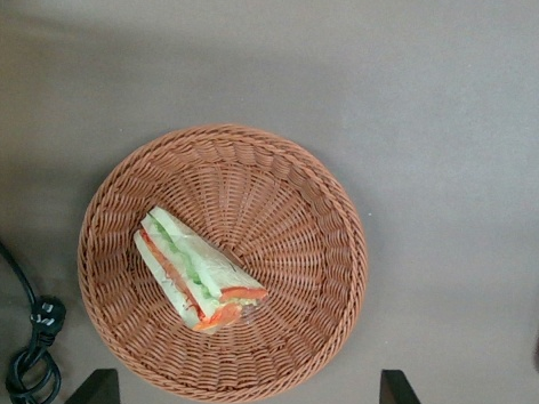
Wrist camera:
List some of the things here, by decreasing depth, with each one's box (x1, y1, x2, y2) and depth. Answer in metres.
wicker basket: [79, 126, 367, 403]; 0.474 m
wrapped sandwich: [134, 208, 267, 333]; 0.388 m

